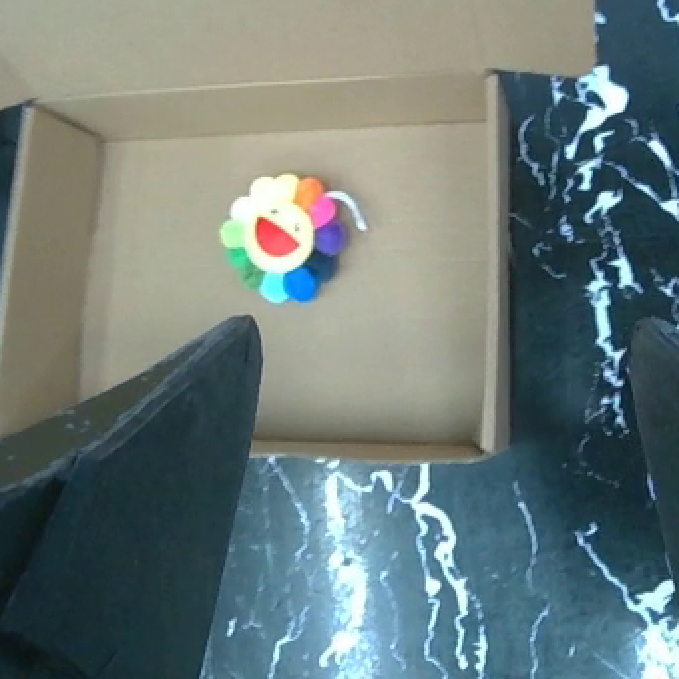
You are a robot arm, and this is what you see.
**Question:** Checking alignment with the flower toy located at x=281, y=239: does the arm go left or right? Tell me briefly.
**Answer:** I'd say left.

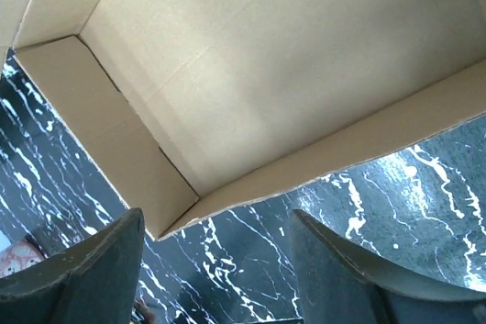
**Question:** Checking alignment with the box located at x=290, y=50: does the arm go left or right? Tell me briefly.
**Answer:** I'd say right.

